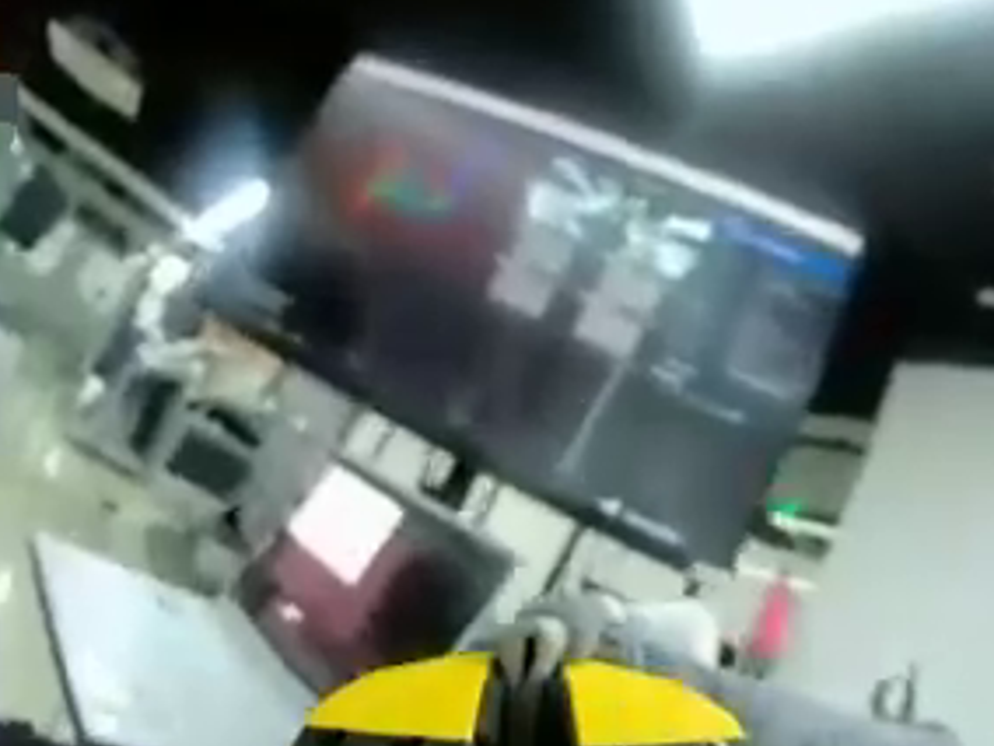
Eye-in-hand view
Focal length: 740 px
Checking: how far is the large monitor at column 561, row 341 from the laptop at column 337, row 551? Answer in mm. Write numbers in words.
three hundred seventeen millimetres
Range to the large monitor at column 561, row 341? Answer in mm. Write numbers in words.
six hundred seventy-two millimetres
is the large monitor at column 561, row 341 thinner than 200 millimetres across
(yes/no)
no
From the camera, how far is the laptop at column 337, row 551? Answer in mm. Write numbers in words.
seven hundred twenty-four millimetres
